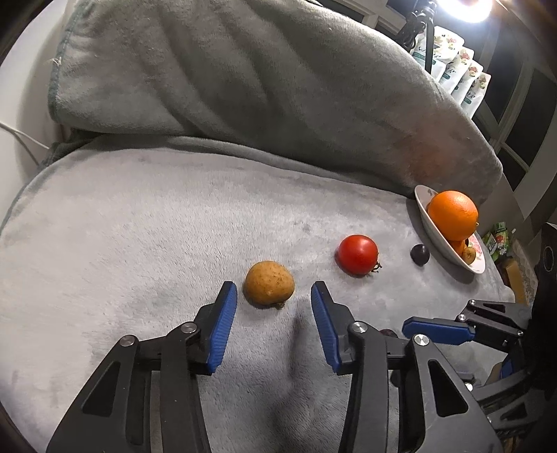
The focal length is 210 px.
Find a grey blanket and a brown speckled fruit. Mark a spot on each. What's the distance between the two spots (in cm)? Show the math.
Grey blanket: pixel (139, 244), depth ≈ 12.4 cm
Brown speckled fruit: pixel (268, 288), depth ≈ 11.6 cm
Difference in the image plane ≈ 9.2 cm
Depth difference = 12.4 - 11.6 = 0.8 cm
Total distance = √(difference in the image plane² + depth difference²) = √(9.2² + 0.8²) = 9.2 cm
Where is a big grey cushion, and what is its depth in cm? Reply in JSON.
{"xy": [243, 76], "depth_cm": 16.0}
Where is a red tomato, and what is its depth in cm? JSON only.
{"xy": [357, 254], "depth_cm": 15.3}
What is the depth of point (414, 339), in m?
0.07
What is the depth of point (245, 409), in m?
0.08
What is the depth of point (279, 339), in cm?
11.6
